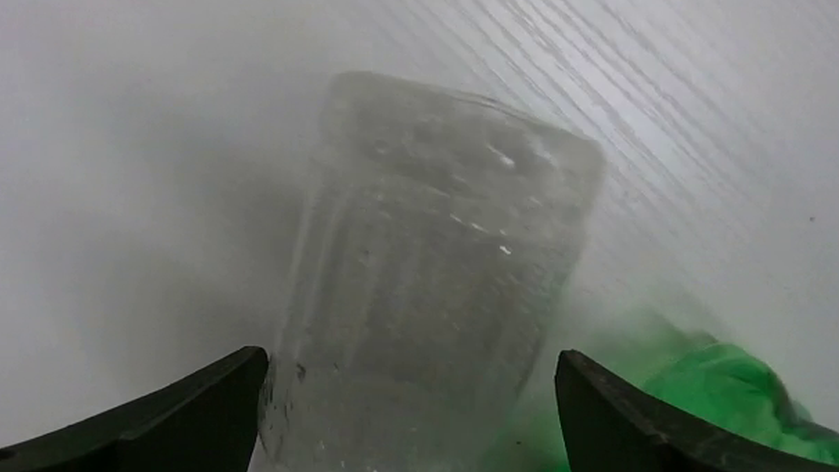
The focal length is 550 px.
With the gripper as reference, the green bottle at (727,389) sits to the right.
